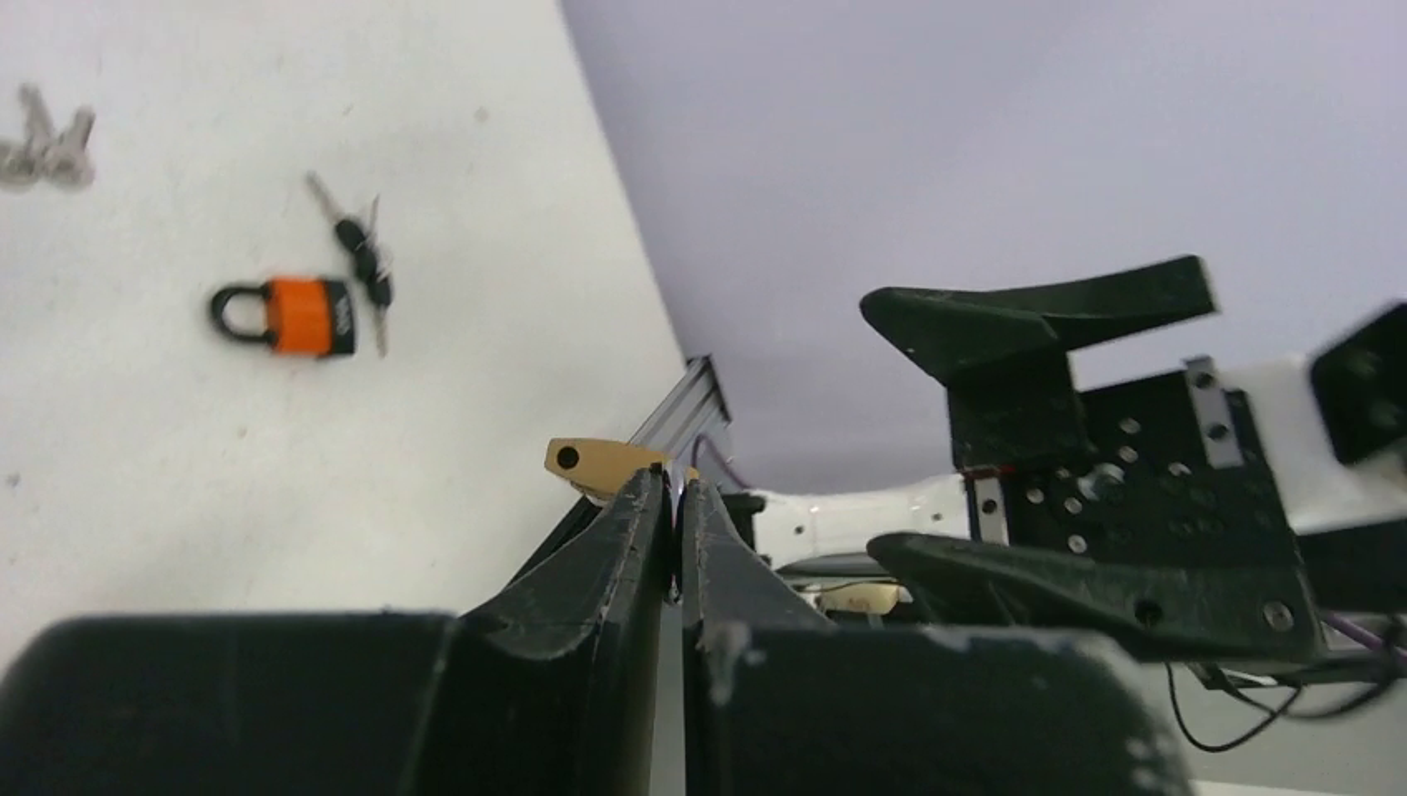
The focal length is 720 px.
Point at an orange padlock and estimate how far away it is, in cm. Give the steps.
Location: (309, 319)
Edges: (282, 277), (282, 354)
Span in the image = 354 − 277 = 77 px
True span ≈ 4.1 cm
Depth = focal length × true span ÷ span in the image = 720 × 4.1 ÷ 77 = 38.3 cm
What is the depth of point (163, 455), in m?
0.339
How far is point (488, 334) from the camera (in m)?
0.549
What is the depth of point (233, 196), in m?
0.385
